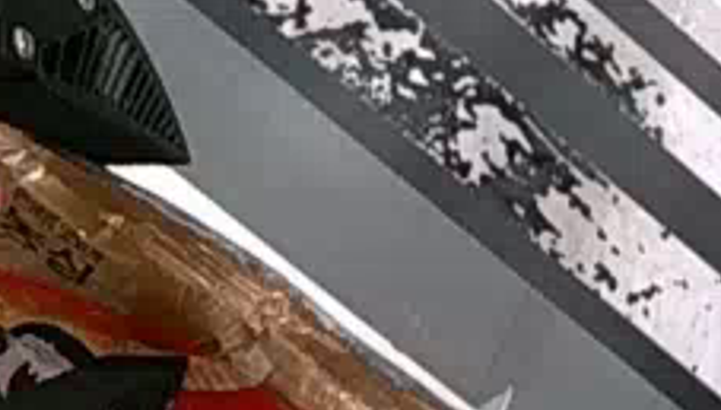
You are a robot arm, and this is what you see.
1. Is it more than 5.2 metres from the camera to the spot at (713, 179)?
No.
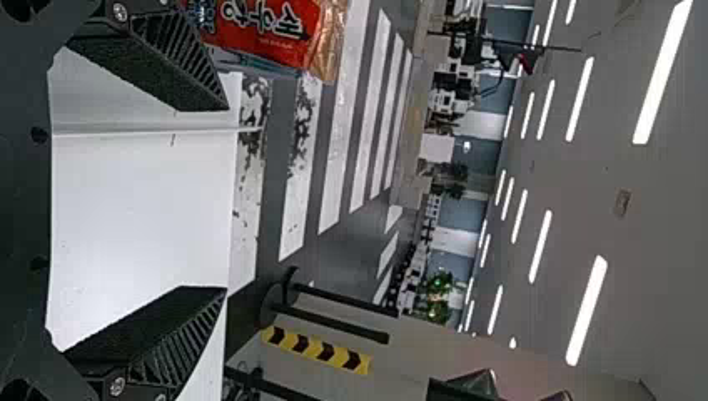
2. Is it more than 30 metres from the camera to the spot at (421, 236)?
No.
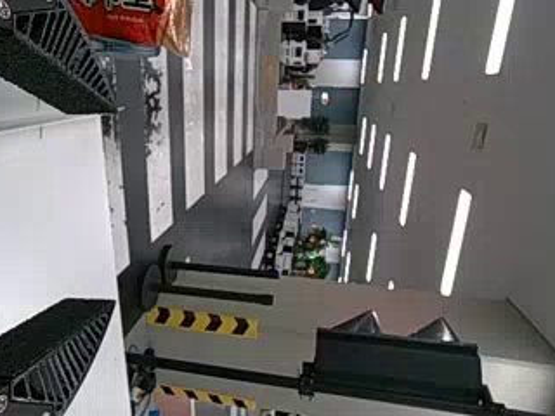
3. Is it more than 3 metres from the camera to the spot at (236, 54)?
Yes.
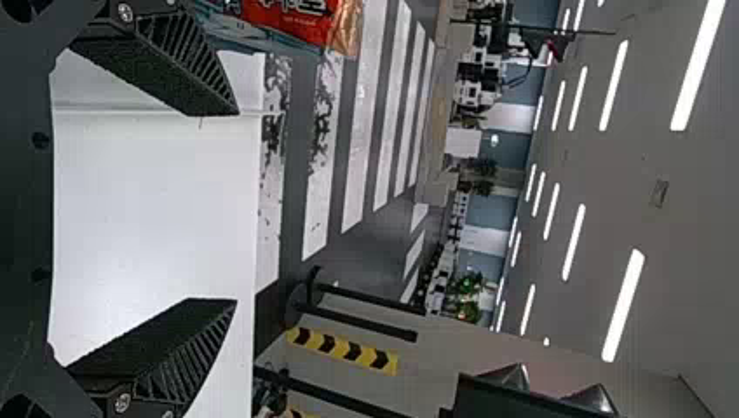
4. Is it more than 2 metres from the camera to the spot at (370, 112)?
Yes.
